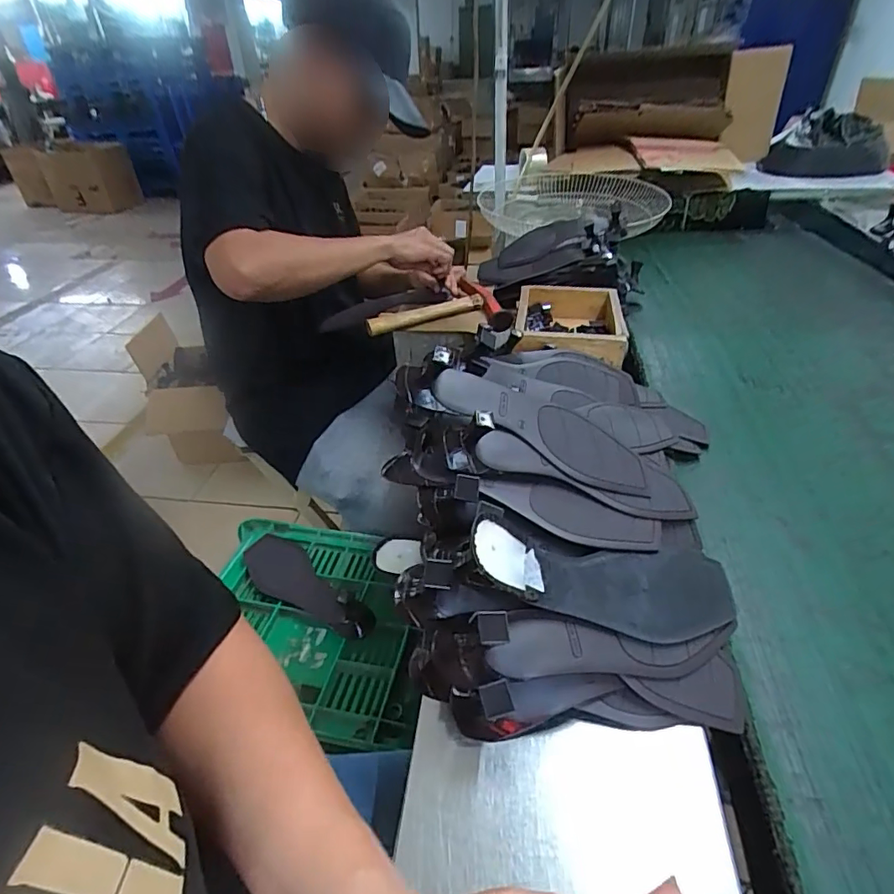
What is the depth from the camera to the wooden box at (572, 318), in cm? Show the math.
Edge pixels: (516, 311), (628, 332)
Real size across the line of sight ~ 16.9 cm
Size in pixels = sqrt((628 - 516)**2 + (332 - 311)**2) = 114 px
Focal length ~ 530 px
Distance = focal length * real size / size in pixels = 530 * 16.9 / 114 = 78.6 cm
